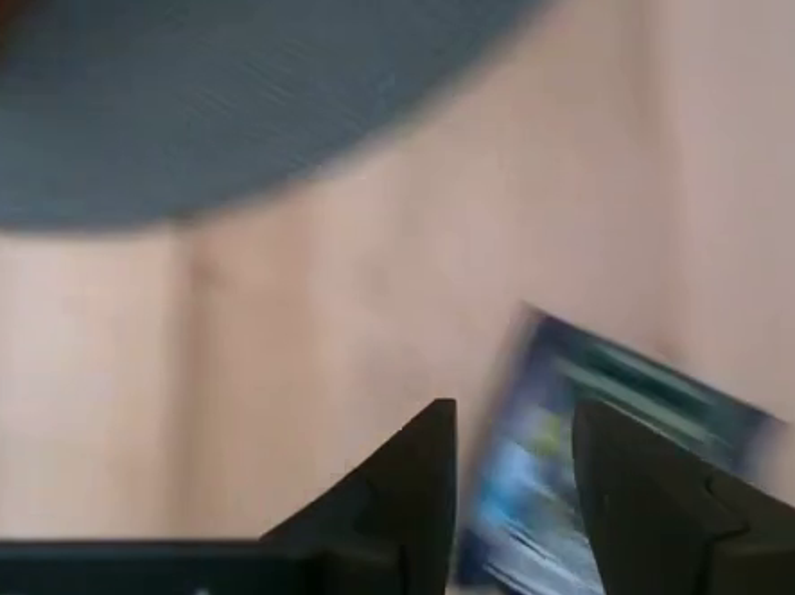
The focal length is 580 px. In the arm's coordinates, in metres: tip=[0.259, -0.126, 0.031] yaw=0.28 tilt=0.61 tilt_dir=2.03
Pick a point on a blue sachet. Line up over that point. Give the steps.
Blue sachet: at (532, 470)
Going straight down, the gripper lands at: (523, 439)
Gap right in the picture ≈ 0.002 m
Gap up in the picture ≈ -0.008 m
Picture right, in the arm's axes = (cos(yaw), sin(yaw)) = (cos(0.28), sin(0.28)) = (0.961, 0.276)
Picture up, in the arm's axes = (-sin(yaw), cos(yaw)) = (-0.276, 0.961)
Move = gap right * picture right + gap up * picture up = 0.002 * (0.961, 0.276) + (-0.008) * (-0.276, 0.961) = (0.004, -0.007) m
Goal = tip + move = (0.259, -0.126) + (0.004, -0.007) = (0.263, -0.133) m
Length of the move = sqrt(0.004^2 + (-0.007)^2) = 0.008 m
Lined up before the move (within 0.02 m)? 0.008 < 0.02, so yes
